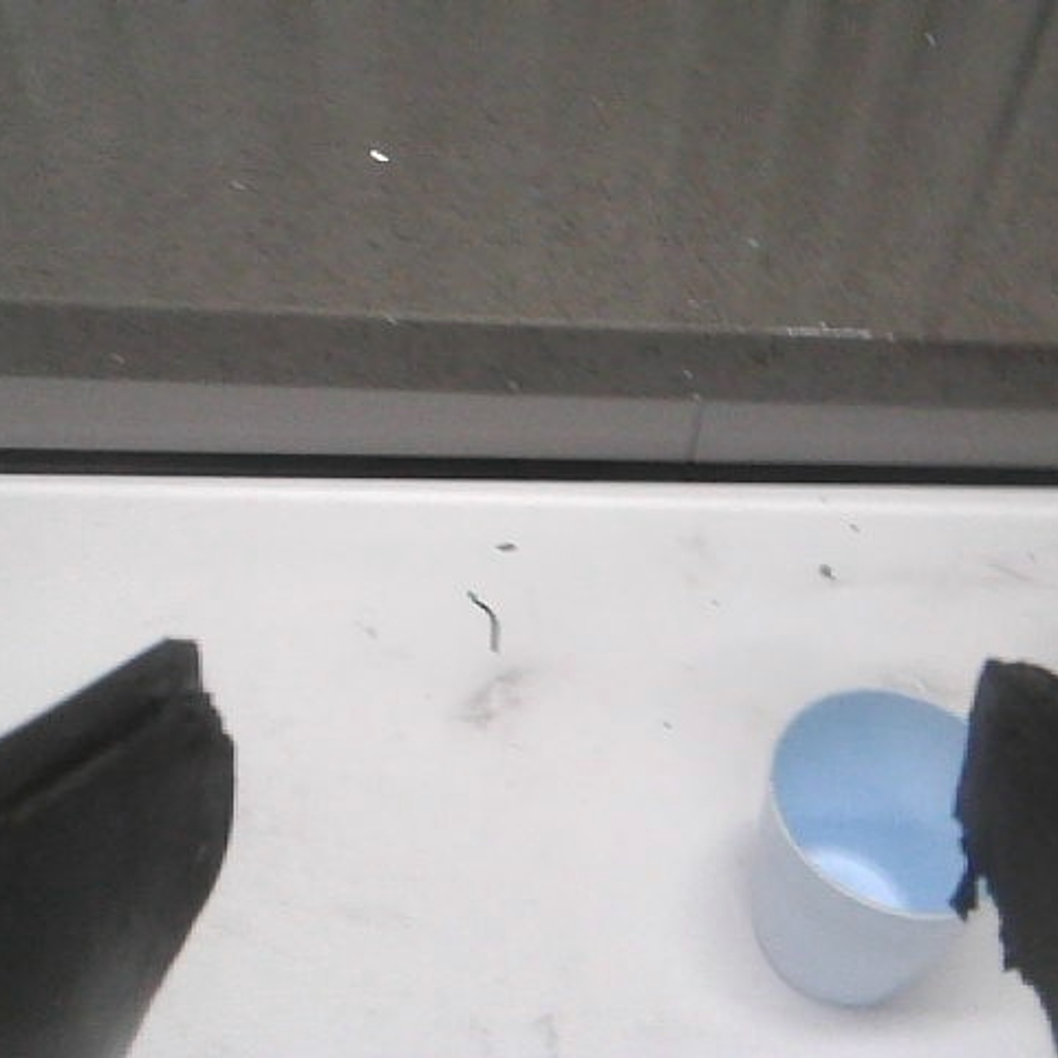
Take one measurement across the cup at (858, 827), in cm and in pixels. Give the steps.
True size ≈ 9.7 cm
Edges: (856, 1004), (861, 691)
Size in the image = √((861 - 856)² + (1004 - 691)²) = 313 px
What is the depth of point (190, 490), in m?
0.503
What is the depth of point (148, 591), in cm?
45.5
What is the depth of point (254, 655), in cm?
43.5
